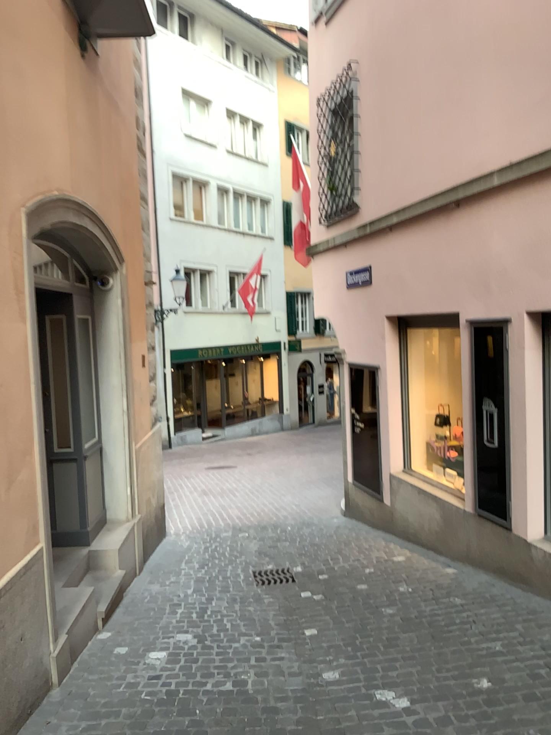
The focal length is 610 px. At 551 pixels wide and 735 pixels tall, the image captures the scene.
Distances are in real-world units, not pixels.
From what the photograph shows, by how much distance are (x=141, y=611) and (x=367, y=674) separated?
185cm

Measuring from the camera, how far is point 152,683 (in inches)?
135

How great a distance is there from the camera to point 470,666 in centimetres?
347

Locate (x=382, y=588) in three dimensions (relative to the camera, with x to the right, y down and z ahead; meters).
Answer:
(0.84, 1.78, 4.89)

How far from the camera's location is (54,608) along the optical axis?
11.9 ft

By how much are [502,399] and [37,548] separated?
3468mm

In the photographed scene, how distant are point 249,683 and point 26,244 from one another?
267 centimetres

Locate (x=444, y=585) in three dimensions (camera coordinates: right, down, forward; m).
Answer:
(1.33, 1.74, 4.86)

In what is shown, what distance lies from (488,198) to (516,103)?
2.25ft

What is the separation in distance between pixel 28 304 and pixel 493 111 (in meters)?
3.66

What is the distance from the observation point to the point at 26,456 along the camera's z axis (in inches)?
125

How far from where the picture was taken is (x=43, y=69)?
3.73 meters

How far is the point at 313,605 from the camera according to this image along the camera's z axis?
15.1 ft

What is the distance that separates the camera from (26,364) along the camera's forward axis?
10.5 ft

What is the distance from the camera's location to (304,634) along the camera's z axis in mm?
4086

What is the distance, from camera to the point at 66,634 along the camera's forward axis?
3734 millimetres

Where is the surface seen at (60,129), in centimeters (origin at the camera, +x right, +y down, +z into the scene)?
(-142, -154, 402)
